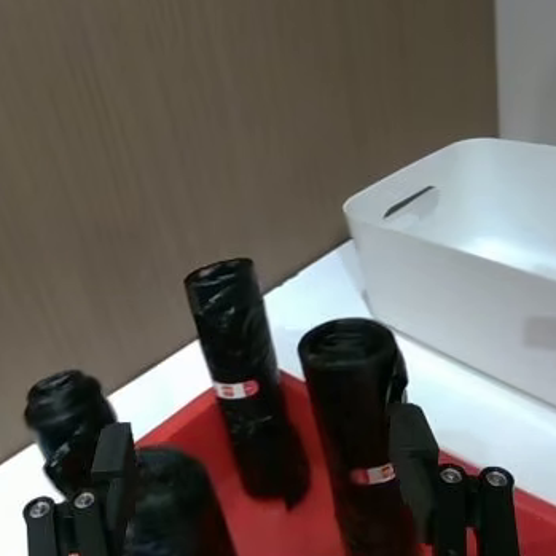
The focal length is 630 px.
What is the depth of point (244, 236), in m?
0.643
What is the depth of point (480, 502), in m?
0.154
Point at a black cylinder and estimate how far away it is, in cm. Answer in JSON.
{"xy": [225, 297], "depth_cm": 37.7}
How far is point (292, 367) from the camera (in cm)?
55.9
